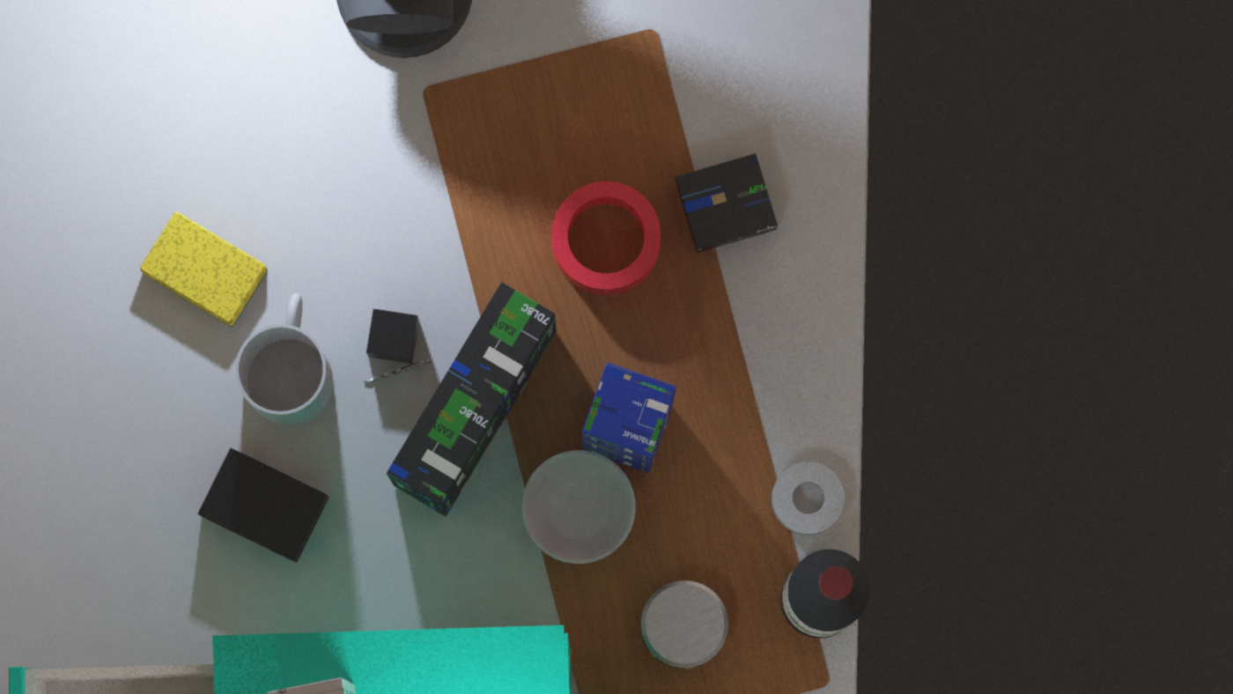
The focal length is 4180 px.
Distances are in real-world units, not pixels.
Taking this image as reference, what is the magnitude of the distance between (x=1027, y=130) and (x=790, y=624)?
961 mm

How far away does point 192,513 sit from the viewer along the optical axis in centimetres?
411.4

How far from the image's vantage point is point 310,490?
4.072m

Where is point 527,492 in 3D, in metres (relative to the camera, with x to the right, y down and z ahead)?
(-0.087, 0.142, 4.076)

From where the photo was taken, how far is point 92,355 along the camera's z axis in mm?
4131

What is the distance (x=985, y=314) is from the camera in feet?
15.823

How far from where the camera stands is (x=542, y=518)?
13.459 ft

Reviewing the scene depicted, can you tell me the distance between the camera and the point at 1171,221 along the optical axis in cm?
483.6

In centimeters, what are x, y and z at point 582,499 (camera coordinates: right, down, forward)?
(-3.3, 15.0, 411.2)

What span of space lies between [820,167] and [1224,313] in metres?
0.846

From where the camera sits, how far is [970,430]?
4808 mm

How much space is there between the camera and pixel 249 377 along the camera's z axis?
4.126m

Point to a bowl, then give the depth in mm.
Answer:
(579, 506), 4111 mm

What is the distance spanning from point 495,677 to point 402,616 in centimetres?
40.5

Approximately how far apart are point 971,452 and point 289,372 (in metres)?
1.002
